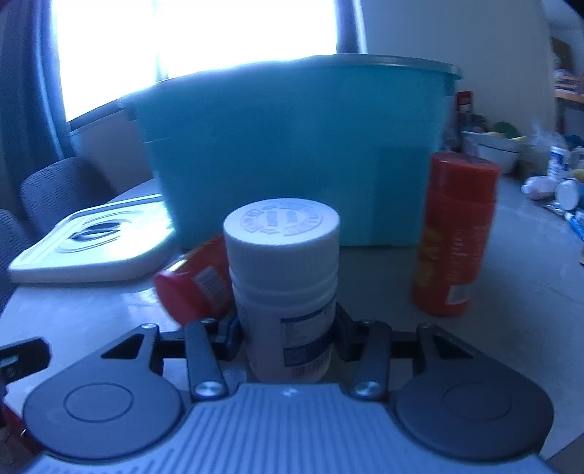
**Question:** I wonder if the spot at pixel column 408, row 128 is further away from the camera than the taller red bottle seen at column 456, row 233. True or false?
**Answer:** true

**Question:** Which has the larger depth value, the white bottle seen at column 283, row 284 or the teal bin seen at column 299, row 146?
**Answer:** teal bin

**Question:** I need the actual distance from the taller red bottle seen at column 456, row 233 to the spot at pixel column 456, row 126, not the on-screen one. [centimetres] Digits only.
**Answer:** 77.2

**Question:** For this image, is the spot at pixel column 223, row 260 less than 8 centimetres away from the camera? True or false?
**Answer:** false

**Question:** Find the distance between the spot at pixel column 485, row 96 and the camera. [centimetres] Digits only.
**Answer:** 61.3

